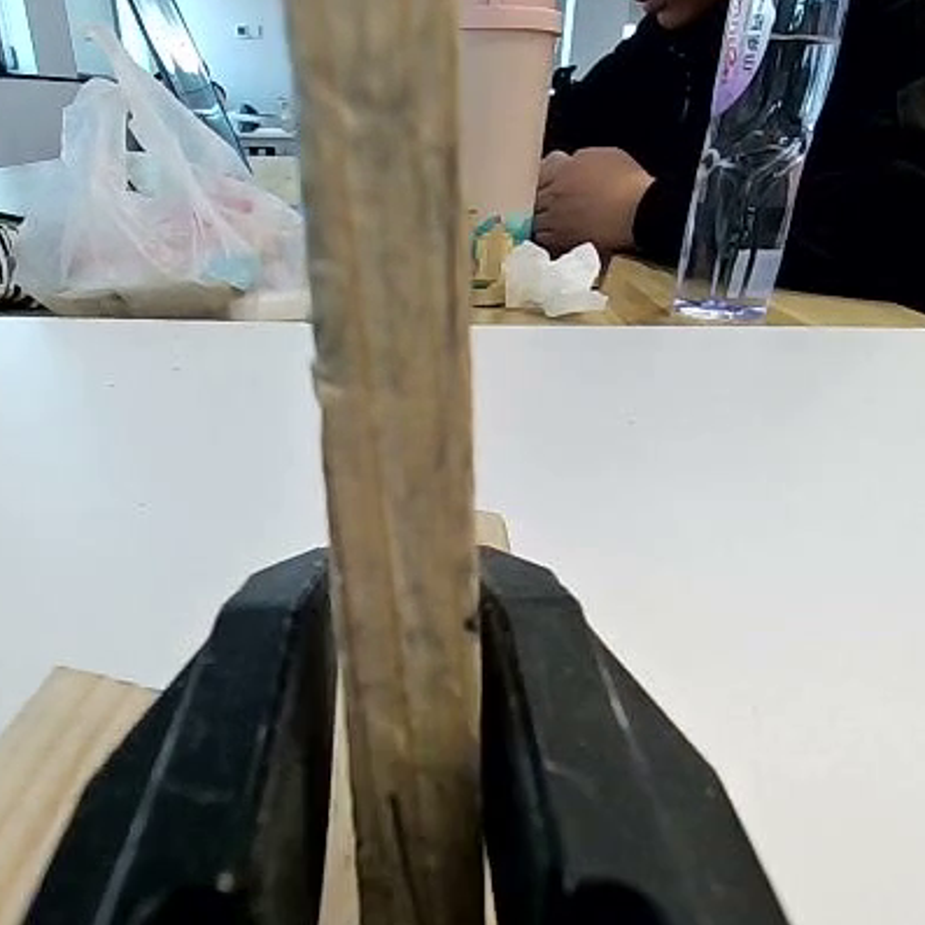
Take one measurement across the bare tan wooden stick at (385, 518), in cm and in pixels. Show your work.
Real span ~ 1.2 cm
Endpoints: (331, 521), (471, 515)
Span in the image = sqrt((471 - 331)**2 + (521 - 515)**2) = 140 px
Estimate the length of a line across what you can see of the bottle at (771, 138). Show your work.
Real span ~ 5.9 cm
Endpoints: (710, 125), (810, 147)
Span in the image = sqrt((810 - 710)**2 + (147 - 125)**2) = 102 px
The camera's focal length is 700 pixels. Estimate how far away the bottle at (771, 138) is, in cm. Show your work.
Depth = focal length * real span / span in the image = 700 * 5.9 / 102 = 40.5 cm
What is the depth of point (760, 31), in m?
0.39
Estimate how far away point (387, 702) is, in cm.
6.4
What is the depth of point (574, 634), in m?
0.07
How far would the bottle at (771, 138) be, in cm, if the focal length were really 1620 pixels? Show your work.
Depth = focal length * real span / span in the image = 1620 * 5.9 / 102 = 93.7 cm
